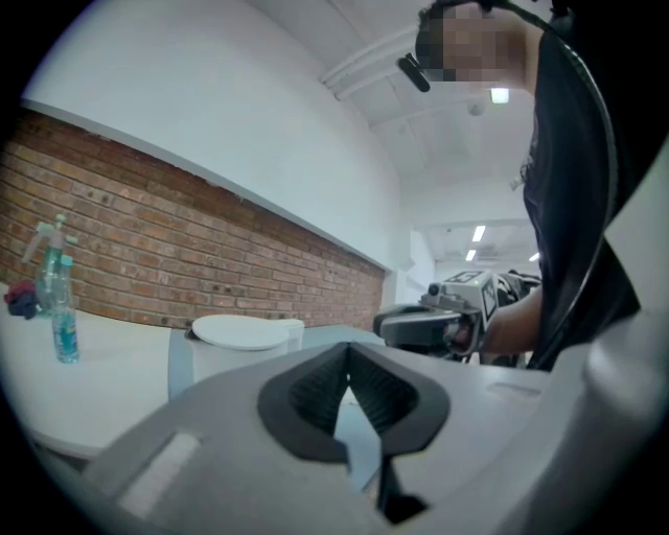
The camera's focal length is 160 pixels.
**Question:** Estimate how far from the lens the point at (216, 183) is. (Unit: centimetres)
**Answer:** The depth is 55.8 centimetres.

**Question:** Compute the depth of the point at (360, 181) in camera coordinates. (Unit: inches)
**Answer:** It's about 53.3 inches away.

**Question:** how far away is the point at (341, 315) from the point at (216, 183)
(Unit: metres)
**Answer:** Looks like 1.293 metres.

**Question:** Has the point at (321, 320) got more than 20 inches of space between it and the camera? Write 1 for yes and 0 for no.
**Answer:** 1

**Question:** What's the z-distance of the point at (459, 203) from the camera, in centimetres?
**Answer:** Maybe 172.4 centimetres.

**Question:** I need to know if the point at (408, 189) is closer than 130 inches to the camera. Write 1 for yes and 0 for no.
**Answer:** 1

